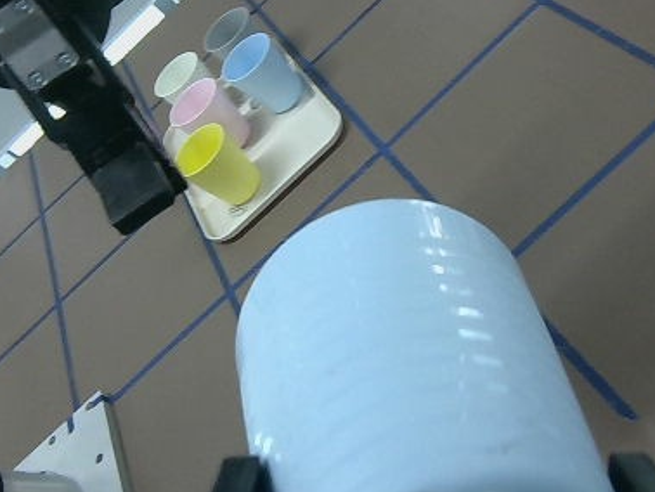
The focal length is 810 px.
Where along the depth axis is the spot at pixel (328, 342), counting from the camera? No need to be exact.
That's 152 millimetres.
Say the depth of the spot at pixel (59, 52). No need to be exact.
About 283 millimetres from the camera.
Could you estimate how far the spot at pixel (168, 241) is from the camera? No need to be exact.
About 1057 millimetres from the camera.
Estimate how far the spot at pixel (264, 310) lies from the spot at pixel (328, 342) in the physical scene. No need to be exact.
26 millimetres or so.
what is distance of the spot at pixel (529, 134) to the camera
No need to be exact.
768 millimetres or so.
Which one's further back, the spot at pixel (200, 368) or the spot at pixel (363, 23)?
That's the spot at pixel (363, 23).
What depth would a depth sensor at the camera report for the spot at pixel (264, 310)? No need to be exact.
I'd say 174 millimetres.
